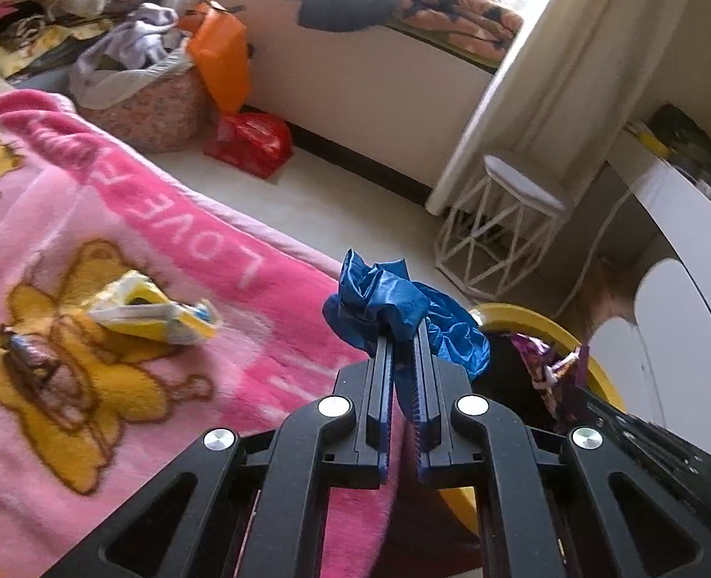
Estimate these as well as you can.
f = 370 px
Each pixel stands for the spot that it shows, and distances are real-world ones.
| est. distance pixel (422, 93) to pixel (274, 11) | 0.753 metres |
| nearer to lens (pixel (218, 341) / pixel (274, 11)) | pixel (218, 341) |
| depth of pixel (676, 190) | 0.620 metres |
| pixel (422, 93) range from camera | 1.264 metres |
